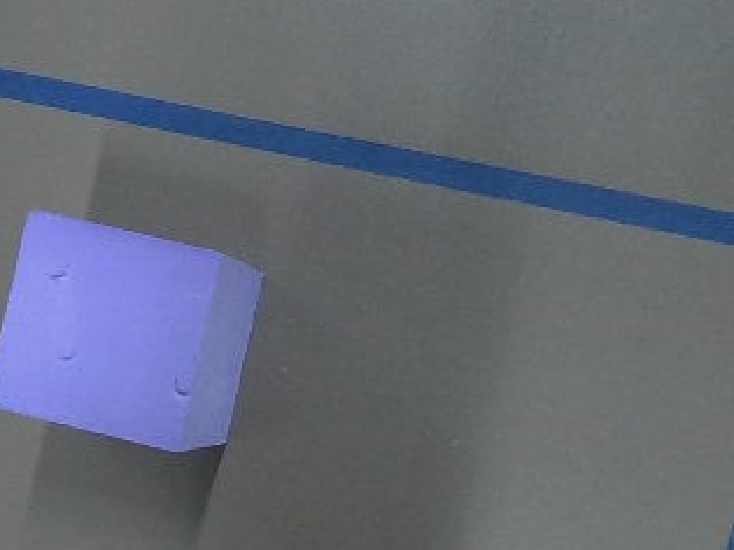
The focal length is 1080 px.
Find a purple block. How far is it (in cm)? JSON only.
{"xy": [124, 336], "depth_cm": 31.5}
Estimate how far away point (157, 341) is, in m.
0.314
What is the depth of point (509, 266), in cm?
35.9
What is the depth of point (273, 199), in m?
0.371
